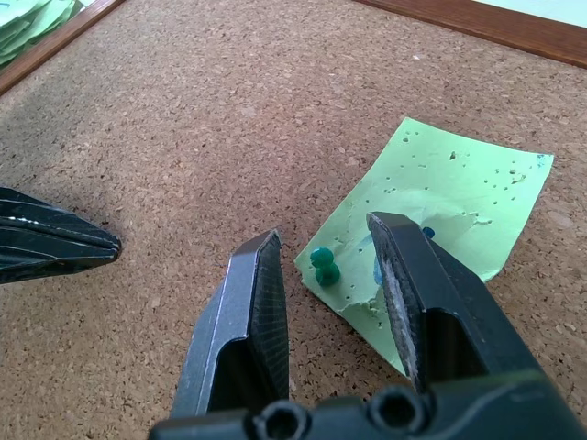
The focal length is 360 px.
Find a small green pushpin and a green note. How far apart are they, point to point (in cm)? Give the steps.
Small green pushpin: pixel (323, 267), depth ≈ 10.9 cm
Green note: pixel (448, 197), depth ≈ 11.9 cm
Gap in the image plane ≈ 4.8 cm
Depth gap = 11.9 - 10.9 = 1.0 cm
Straight-line distance = √(gap in the image plane² + depth gap²) = √(4.8² + 1.0²) = 4.9 cm
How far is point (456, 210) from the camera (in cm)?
11.6
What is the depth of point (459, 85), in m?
0.14
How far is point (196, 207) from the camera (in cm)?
14.0
